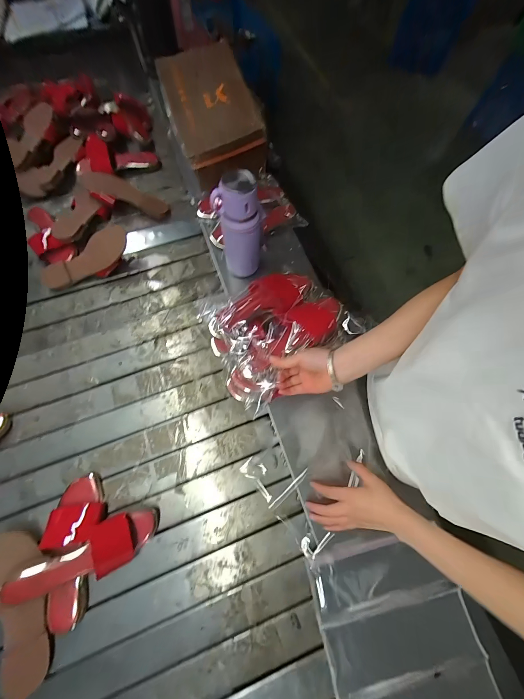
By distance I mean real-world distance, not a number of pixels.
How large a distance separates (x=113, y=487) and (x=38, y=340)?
41.3cm

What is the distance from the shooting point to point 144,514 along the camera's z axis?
1.666ft

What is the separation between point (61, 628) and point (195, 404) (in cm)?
42.2

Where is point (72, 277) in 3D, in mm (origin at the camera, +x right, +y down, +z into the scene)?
(-489, -184, 671)

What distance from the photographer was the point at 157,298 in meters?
0.680

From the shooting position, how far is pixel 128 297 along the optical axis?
2.241 feet

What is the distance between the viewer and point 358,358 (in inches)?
14.88

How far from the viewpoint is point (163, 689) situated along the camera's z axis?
43.5 cm

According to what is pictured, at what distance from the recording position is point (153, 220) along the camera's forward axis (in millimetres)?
770

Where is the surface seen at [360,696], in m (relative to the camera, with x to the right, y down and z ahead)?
(0.156, 0.550, 0.412)

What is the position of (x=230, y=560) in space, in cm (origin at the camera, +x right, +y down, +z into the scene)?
(-6.0, 39.9, 49.3)

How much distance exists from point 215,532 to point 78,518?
0.840 ft

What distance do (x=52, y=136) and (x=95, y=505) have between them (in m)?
1.056

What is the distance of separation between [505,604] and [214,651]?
1.495 feet

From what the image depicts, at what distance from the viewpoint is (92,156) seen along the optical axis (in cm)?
77.5

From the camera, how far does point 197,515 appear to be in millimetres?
518

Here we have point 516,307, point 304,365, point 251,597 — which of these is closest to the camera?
point 516,307

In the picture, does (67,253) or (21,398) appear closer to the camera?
(21,398)

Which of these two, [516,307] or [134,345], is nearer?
[516,307]

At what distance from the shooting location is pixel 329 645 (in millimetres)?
435

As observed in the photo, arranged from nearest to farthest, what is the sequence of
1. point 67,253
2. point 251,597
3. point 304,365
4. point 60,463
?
point 304,365 → point 251,597 → point 60,463 → point 67,253

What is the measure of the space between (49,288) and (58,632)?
0.705 m

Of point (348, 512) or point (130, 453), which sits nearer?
point (348, 512)
